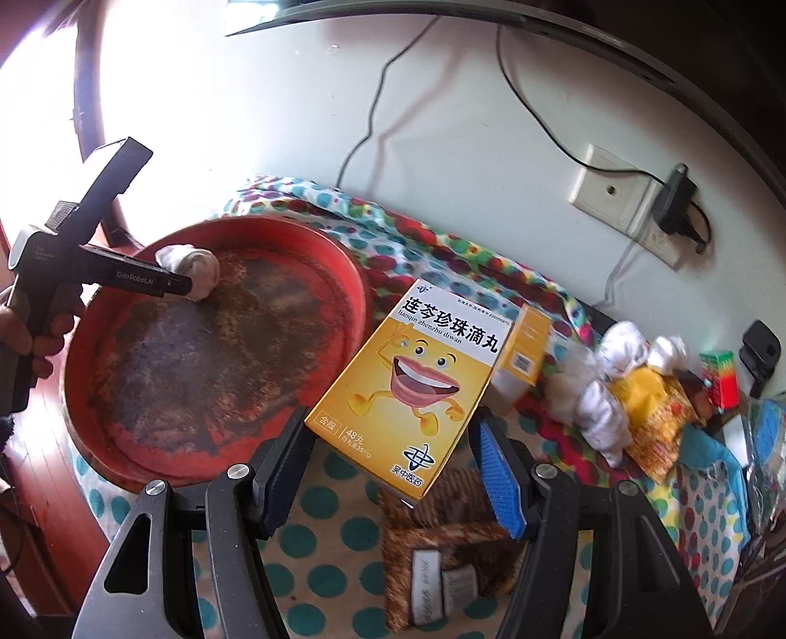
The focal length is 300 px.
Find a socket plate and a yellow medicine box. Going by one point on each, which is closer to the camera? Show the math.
Socket plate: at (614, 189), depth ~ 25.3 cm
Yellow medicine box: at (410, 384), depth ~ 11.2 cm
Comparison: 11.2 < 25.3
Closer to the camera: yellow medicine box
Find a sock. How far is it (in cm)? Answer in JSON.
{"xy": [194, 268], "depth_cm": 24.1}
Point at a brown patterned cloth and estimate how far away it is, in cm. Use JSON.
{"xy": [442, 541], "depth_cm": 13.0}
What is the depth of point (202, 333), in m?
0.252
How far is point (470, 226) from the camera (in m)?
0.396
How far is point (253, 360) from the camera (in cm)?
24.3
